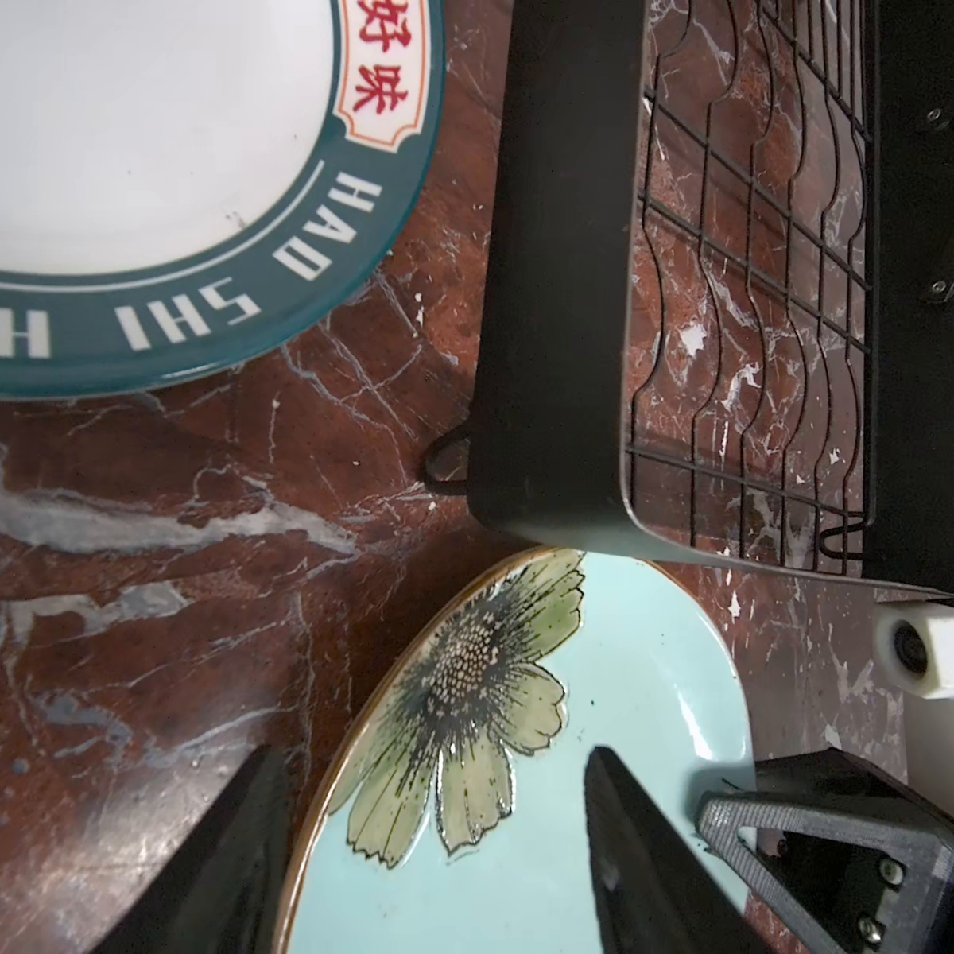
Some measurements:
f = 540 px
What is the lateral distance, with direction, from the gripper tips to the lettered plate at x=2, y=196, in metres?
Left by 0.088 m.
What's the straight-line gap from fingertip to the lettered-rim plate at x=225, y=296, in metres?
0.104 m.
How far is the lettered plate at x=2, y=196 in front of your fingers, counting only the gripper's forward direction, in metres?
0.056 m.
